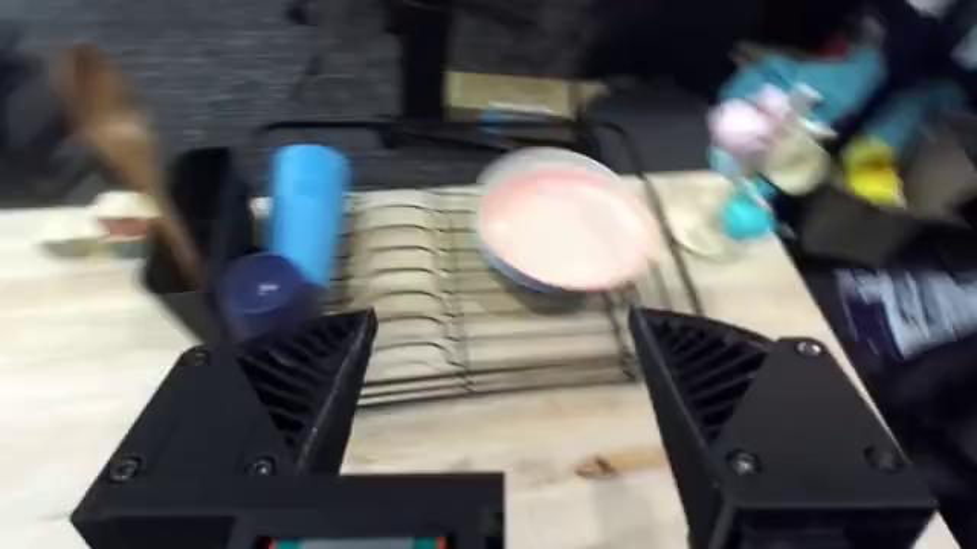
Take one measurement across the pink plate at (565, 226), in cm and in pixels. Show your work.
True size ≈ 17.9 cm
Edges: (480, 227), (654, 227)
Apparent size = 654 - 480 = 174 px
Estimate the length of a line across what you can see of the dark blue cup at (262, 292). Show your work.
True size ≈ 5.9 cm
Edges: (219, 303), (308, 282)
Apparent size = sqrt((308 - 219)^2 + (303 - 282)^2) = 91 px
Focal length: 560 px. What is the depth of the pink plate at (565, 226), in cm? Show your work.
Distance = focal length * true size / apparent size = 560 * 17.9 / 174 = 57.6 cm
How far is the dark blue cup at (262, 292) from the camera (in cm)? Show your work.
Distance = focal length * true size / apparent size = 560 * 5.9 / 91 = 36.3 cm
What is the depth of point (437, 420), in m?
0.510
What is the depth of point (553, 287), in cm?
52.0
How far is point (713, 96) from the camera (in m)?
1.596
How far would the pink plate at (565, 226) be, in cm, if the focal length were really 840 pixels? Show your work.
Distance = focal length * true size / apparent size = 840 * 17.9 / 174 = 86.4 cm
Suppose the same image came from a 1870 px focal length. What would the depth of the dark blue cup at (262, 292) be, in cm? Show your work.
Distance = focal length * true size / apparent size = 1870 * 5.9 / 91 = 121.2 cm
